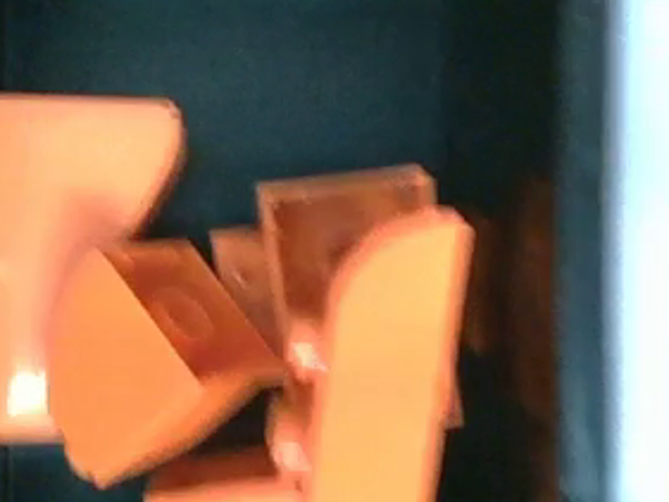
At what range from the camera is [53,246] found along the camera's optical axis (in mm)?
178

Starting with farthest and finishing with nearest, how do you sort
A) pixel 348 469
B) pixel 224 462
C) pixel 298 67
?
pixel 298 67 > pixel 224 462 > pixel 348 469

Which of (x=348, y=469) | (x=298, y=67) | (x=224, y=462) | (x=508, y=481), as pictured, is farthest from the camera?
(x=298, y=67)

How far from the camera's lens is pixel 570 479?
0.478 feet

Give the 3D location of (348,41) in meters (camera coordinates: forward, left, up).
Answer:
(0.217, -0.004, 0.048)

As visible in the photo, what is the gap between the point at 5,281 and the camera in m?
0.177

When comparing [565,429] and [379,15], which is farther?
[379,15]

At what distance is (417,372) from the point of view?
0.477 ft

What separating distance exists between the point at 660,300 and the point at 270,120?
4.07 inches

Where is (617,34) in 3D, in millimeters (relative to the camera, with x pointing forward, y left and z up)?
(146, -45, 34)

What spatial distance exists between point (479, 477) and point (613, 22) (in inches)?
3.70

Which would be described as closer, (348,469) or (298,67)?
(348,469)

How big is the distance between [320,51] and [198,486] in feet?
0.330

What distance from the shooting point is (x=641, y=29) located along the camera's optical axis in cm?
14.6

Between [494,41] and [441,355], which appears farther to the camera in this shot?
[494,41]

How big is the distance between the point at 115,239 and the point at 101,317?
0.016m

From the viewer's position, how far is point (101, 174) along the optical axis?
180 millimetres

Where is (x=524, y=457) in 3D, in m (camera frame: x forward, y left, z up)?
(0.162, -0.034, -0.037)

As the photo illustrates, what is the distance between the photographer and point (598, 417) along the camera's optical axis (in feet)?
0.478

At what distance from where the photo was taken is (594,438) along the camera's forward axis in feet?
0.478

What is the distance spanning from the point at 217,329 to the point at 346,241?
0.029 meters

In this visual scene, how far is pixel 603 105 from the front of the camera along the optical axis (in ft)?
0.477

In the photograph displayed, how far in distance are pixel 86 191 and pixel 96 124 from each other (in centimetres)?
1.3
